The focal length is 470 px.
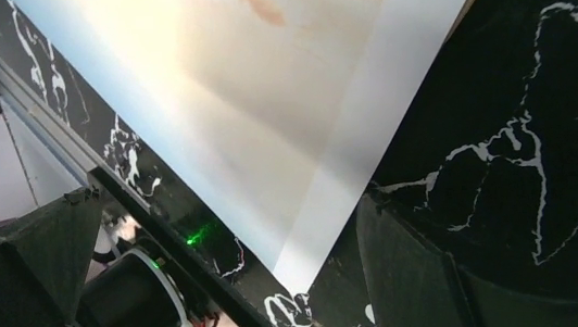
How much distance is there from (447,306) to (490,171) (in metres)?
0.046

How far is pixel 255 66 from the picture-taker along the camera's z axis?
156 millimetres

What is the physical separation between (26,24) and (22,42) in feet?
0.108

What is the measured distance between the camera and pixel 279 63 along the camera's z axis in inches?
5.83

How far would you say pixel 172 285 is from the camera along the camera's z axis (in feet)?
0.969

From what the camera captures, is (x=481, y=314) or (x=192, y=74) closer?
(x=481, y=314)

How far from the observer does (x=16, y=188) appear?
1.831 feet

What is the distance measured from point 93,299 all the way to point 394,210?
224 millimetres

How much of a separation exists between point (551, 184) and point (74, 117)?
301 millimetres

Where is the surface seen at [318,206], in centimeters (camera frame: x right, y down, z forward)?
(1.0, 1.5, 17.1)

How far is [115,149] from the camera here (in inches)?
11.54

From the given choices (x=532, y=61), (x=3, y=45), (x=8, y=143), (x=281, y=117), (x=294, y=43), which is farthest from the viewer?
(x=8, y=143)

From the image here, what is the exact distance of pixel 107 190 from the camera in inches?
12.93

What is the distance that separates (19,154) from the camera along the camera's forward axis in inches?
20.85

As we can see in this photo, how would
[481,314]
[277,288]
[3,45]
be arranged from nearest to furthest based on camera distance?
[481,314] → [277,288] → [3,45]

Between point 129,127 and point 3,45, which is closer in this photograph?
point 129,127

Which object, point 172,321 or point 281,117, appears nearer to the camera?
point 281,117

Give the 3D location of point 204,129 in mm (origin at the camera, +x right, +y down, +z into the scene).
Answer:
(-36, -14, 197)

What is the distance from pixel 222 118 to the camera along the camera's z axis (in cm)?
18.5

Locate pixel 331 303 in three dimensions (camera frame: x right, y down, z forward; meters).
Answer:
(0.017, 0.058, 0.202)

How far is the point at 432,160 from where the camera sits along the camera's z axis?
0.426 feet

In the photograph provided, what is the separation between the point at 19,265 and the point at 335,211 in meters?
0.102

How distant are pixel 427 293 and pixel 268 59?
0.284ft
